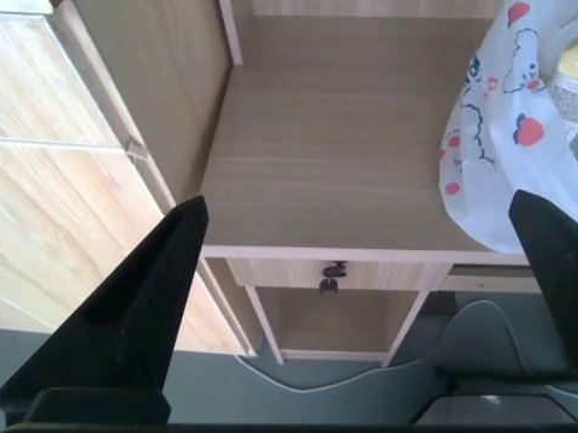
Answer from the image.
How far from the camera would you say the point at <151, 27> is? Answer in a sentence.
=> From the viewpoint of this photo, the point at <151, 27> is 42 centimeters away.
Is it the case that the point at <43, 199> lies farther from the camera than the point at <342, 52>?
=> no
Is the point at <518, 333> nearer to the camera than the point at <13, 22>, or the other way round? Answer in a sentence.
=> Of the point at <13, 22> and the point at <518, 333>, the camera is closer to the point at <13, 22>.
I'd like to know the distance between the point at <278, 270> and the point at <151, 27>. Answer in a sentence.
=> The real-world distance between the point at <278, 270> and the point at <151, 27> is approximately 31 centimeters.
For my depth test, please say which of the point at <485, 94> and the point at <278, 270> is the farther object. Answer in a sentence.
=> When the point at <485, 94> and the point at <278, 270> are compared by camera distance, the farther is the point at <278, 270>.
